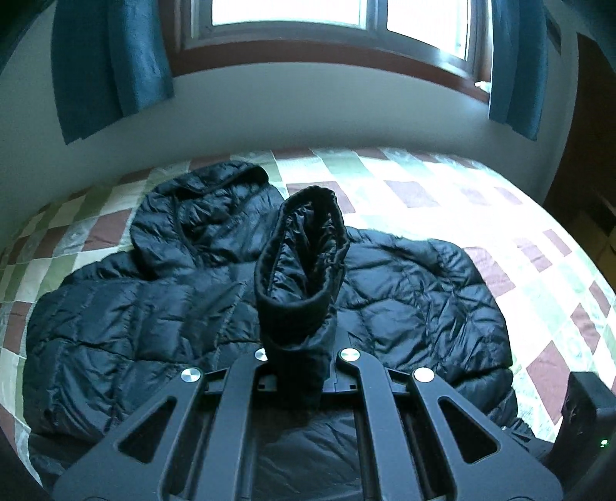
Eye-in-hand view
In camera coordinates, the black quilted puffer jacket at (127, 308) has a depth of 195 mm.
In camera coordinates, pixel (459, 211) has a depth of 406 mm.
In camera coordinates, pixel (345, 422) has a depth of 145 mm.
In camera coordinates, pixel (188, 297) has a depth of 214 mm.
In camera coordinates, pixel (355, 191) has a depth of 421 mm.
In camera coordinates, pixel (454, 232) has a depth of 355 mm.
